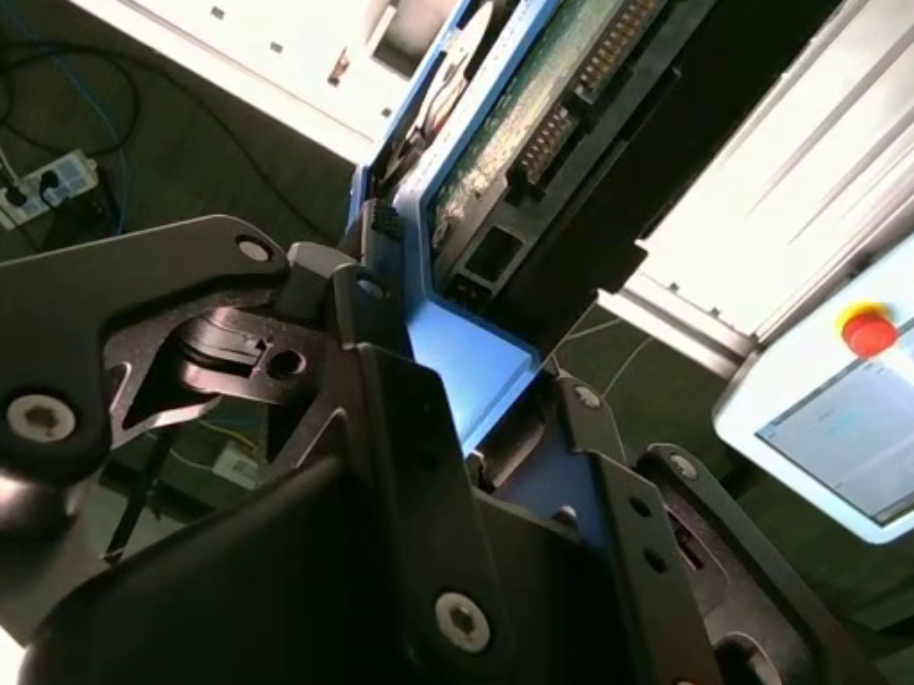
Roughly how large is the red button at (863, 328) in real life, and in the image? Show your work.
Actual size ≈ 2.9 cm
Edges: (852, 317), (885, 350)
Apparent size = √((885 − 852)² + (350 − 317)²) = 47 px
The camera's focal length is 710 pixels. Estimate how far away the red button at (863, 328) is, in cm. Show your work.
Depth = focal length × actual size ÷ apparent size = 710 × 2.9 ÷ 47 = 43.8 cm
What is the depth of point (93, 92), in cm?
129.3
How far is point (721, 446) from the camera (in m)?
1.67
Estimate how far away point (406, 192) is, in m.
0.17
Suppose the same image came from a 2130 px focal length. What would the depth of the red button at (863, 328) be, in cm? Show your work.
Depth = focal length × actual size ÷ apparent size = 2130 × 2.9 ÷ 47 = 131.4 cm
